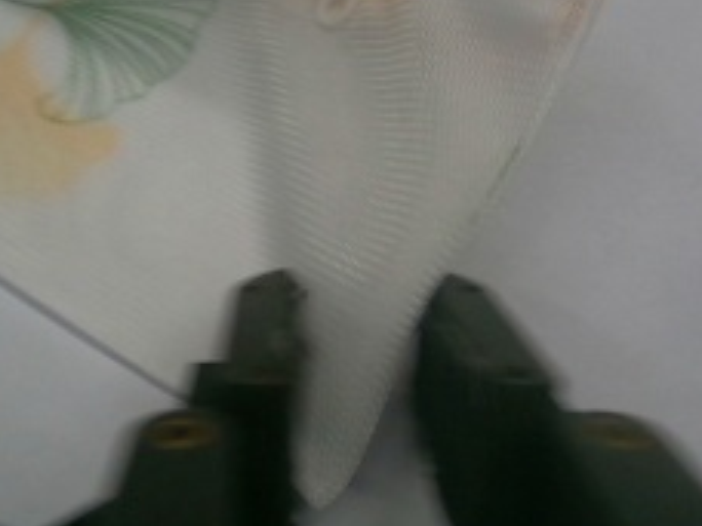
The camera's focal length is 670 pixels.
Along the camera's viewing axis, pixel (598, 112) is 13 cm out.
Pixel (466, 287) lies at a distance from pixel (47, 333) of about 7 cm.
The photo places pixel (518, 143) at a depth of 10 cm.
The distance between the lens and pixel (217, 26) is 12 cm.
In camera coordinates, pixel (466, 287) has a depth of 9 cm.
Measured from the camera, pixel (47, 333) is 11 cm away.
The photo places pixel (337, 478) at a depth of 10 cm.
